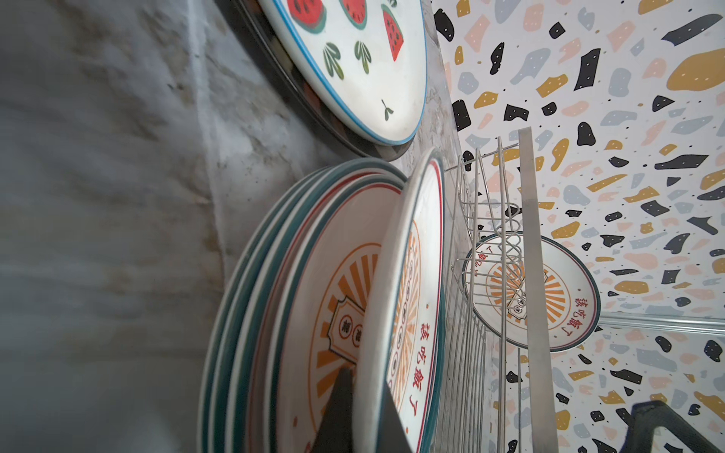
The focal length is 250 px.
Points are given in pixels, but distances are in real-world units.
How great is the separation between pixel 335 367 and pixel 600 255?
811mm

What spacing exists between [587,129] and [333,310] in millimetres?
598

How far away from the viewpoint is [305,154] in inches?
5.83

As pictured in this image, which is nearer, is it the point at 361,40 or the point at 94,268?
the point at 94,268

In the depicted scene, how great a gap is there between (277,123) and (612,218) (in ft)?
2.423

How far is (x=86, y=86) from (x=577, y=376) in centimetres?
104.1

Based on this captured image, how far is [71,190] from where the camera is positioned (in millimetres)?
71

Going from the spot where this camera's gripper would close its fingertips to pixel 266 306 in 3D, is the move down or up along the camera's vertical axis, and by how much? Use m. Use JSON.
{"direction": "up", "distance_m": 0.032}

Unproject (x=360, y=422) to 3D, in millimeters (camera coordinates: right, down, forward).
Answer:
(0, 43, 63)

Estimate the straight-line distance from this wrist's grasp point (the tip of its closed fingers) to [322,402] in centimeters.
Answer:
1.6

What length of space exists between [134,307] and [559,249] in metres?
0.501

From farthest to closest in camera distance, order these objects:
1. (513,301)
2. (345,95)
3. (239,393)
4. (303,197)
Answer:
(513,301) → (345,95) → (303,197) → (239,393)

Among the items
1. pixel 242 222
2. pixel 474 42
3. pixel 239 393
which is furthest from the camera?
pixel 474 42

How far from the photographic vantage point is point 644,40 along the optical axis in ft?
1.199

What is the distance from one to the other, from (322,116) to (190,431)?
0.131 meters

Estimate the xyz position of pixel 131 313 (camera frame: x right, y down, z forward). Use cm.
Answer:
(-7.2, 2.2, 8.1)

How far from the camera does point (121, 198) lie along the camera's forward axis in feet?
0.262

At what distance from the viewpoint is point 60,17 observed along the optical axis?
0.071 meters

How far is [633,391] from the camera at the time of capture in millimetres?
660

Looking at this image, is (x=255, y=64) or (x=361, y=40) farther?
(x=361, y=40)

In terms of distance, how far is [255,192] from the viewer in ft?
0.391

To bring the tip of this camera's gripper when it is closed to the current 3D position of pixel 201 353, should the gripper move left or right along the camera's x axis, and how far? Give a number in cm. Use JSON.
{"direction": "left", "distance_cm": 5.9}

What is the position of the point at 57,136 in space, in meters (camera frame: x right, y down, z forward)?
(-0.082, -0.027, 0.070)

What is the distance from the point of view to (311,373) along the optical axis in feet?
0.308

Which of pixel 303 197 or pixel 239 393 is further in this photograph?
pixel 303 197

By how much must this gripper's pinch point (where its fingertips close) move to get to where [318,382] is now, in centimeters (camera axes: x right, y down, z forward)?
(-1.4, 0.1, 0.3)

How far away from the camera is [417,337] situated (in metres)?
0.191
